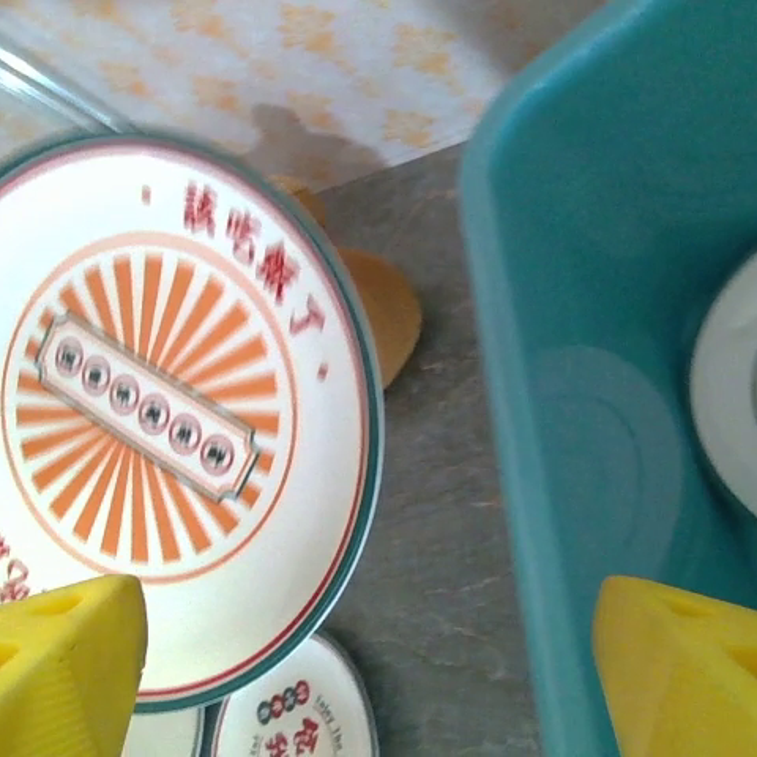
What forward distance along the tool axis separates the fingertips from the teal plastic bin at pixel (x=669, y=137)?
206 millimetres.

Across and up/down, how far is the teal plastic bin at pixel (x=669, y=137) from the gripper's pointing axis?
126 millimetres to the right, then 49 millimetres up.

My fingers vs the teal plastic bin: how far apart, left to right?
126 millimetres to the right.

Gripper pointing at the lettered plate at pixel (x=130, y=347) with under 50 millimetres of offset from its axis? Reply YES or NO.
NO.

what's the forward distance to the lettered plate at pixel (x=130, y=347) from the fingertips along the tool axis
122 millimetres.

